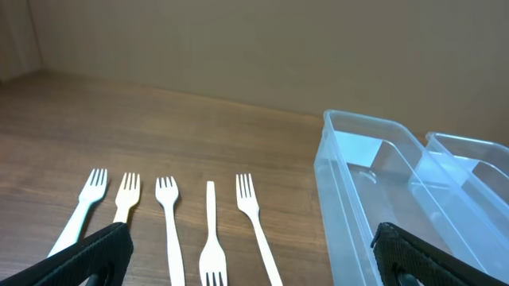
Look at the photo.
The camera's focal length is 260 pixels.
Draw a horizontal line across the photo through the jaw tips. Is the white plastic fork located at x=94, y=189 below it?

No.

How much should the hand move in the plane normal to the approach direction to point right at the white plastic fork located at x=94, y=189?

It's 19.9 centimeters left and 11.9 centimeters down.

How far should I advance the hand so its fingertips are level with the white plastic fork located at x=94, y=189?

Looks like 18.9 centimeters.

